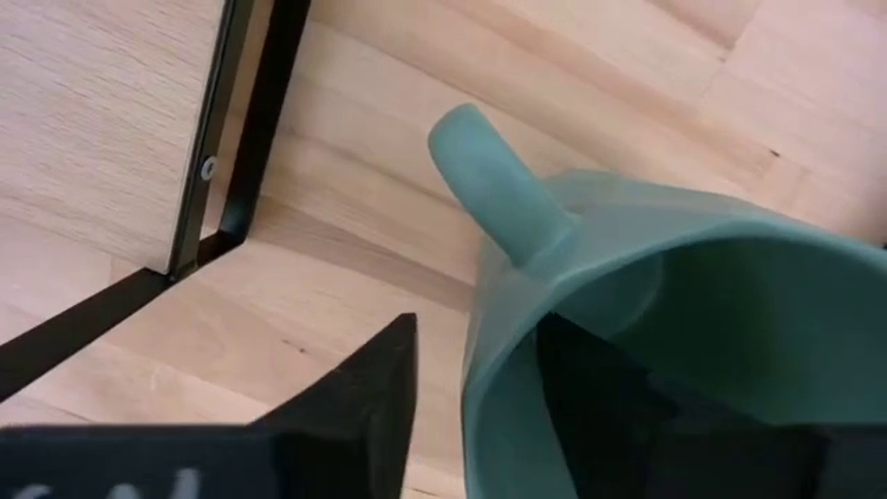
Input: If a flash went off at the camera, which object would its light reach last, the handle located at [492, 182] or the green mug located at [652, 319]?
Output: the green mug
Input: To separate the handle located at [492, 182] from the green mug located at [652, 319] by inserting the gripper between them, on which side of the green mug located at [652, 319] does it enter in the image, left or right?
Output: left
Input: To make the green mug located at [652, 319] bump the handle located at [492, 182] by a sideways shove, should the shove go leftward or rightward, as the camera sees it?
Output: leftward
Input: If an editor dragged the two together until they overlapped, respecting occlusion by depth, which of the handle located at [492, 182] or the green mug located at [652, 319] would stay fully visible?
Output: the handle
